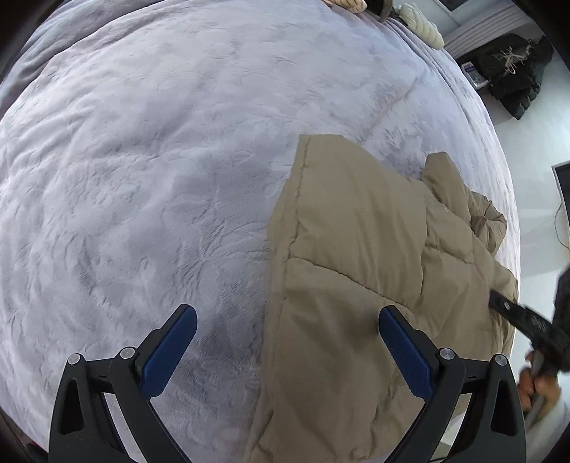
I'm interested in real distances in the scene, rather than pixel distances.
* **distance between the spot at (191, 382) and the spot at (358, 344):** 12.2 cm
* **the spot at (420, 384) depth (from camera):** 6.1 cm
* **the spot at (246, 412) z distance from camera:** 12.6 cm
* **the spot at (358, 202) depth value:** 15.5 cm
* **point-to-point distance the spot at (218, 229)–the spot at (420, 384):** 15.3 cm
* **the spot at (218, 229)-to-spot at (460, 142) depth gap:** 21.0 cm
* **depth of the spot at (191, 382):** 12.1 cm
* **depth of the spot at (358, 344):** 12.7 cm
